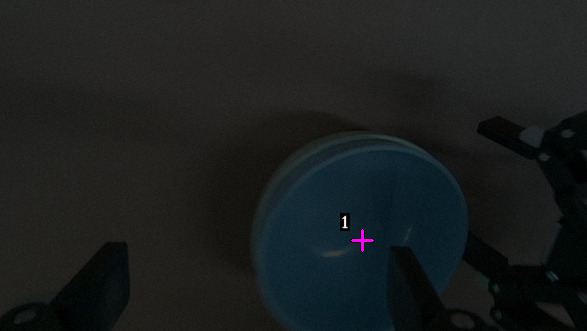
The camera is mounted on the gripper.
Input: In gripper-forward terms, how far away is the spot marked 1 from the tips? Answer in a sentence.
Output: Depth-wise, along the approach, the spot marked 1 lies in front of the fingers by 0.150 metres.
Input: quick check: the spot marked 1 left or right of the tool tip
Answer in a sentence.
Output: The lateral correction needed for the spot marked 1 is to the right.
